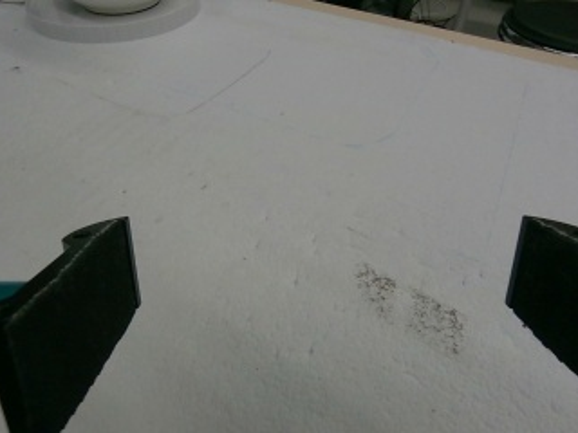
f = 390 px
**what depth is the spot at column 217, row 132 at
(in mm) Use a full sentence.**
The camera sees the spot at column 217, row 132 at a depth of 257 mm.

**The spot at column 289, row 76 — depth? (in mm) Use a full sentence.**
The range from the camera to the spot at column 289, row 76 is 312 mm.

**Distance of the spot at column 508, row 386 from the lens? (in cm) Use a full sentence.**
The spot at column 508, row 386 lies at roughly 15.1 cm from the camera.

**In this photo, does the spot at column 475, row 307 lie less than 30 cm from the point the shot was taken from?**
Yes.

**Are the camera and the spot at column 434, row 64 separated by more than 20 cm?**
Yes.

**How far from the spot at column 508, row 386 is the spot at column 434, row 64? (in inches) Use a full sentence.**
Between the spot at column 434, row 64 and the spot at column 508, row 386, the distance is 10.6 in.

